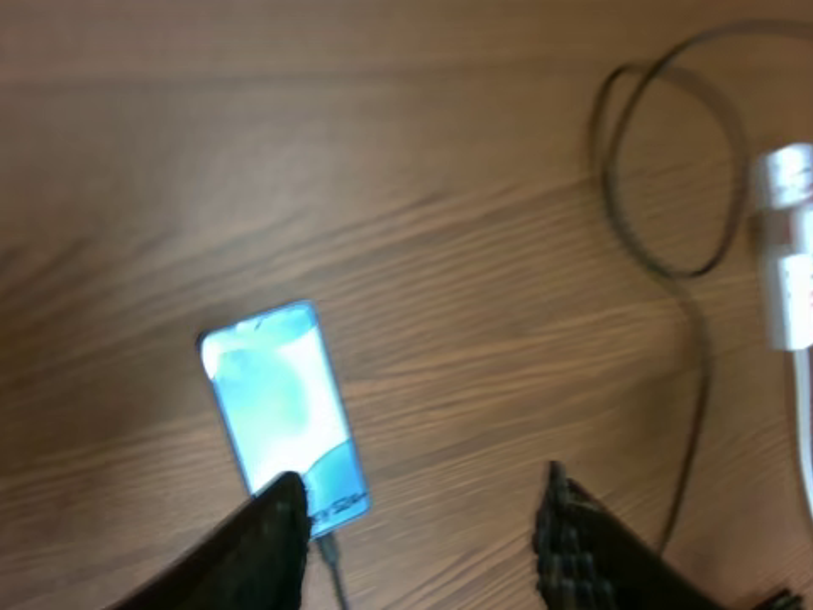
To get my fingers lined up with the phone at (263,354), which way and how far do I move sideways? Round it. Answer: left 11 cm
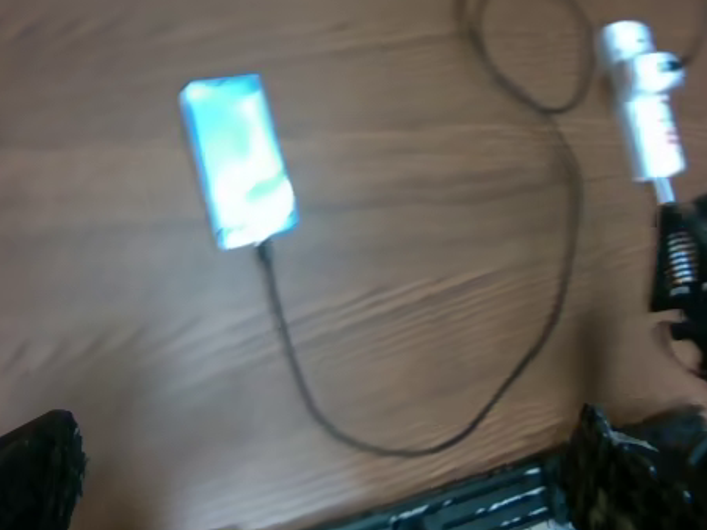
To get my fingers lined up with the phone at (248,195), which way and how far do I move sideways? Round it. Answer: left 8 cm
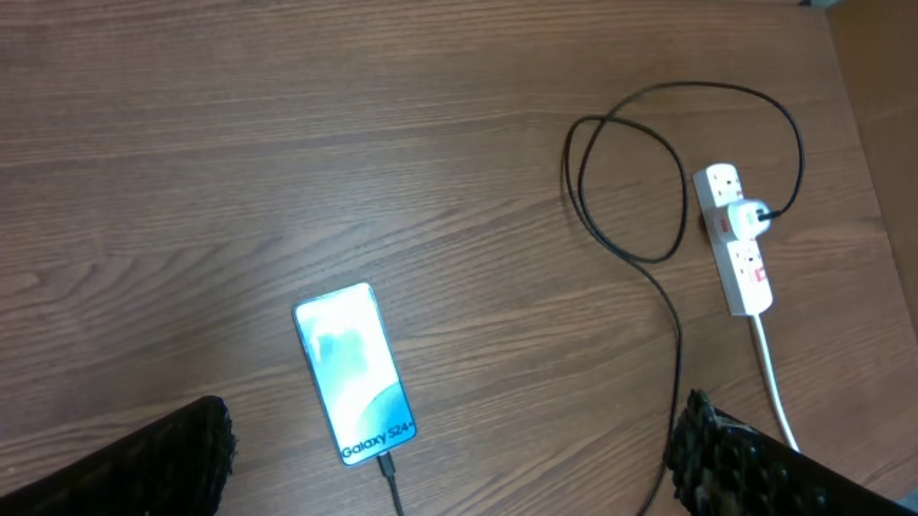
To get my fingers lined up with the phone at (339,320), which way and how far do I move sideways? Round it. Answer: left 11 cm
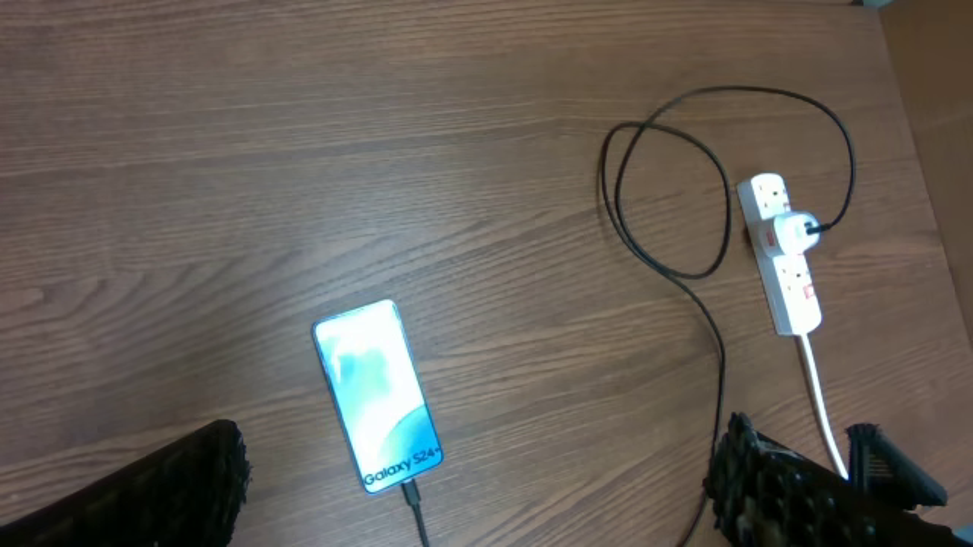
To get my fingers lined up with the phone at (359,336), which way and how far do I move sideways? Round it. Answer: left 11 cm
